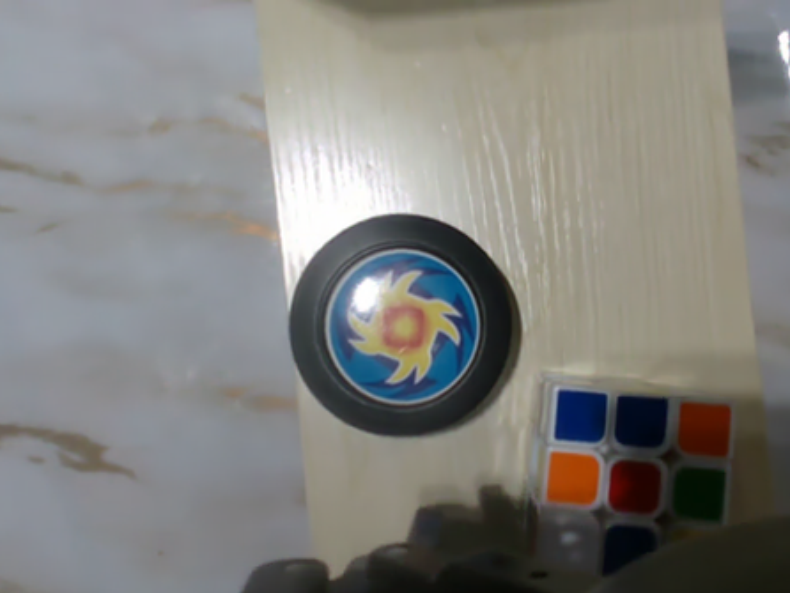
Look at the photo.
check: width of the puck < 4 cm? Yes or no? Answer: No.
